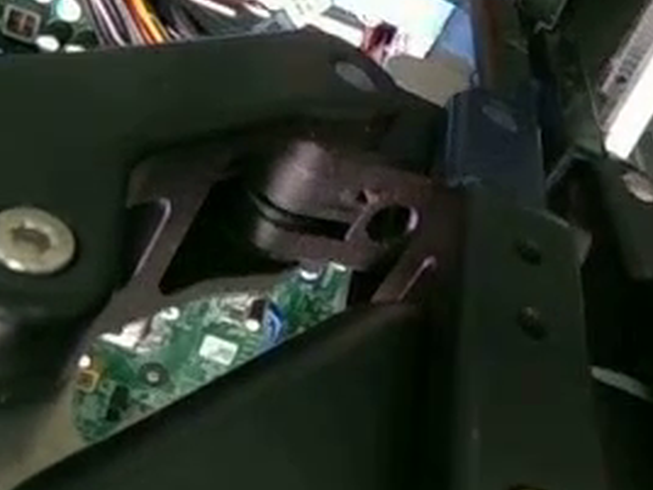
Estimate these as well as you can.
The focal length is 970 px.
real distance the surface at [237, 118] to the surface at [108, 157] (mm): 17
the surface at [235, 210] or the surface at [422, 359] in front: surface at [422, 359]
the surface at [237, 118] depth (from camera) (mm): 97
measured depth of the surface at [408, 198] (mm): 112
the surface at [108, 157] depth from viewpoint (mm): 85
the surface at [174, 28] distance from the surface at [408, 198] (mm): 166
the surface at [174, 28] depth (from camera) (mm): 262
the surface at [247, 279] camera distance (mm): 115
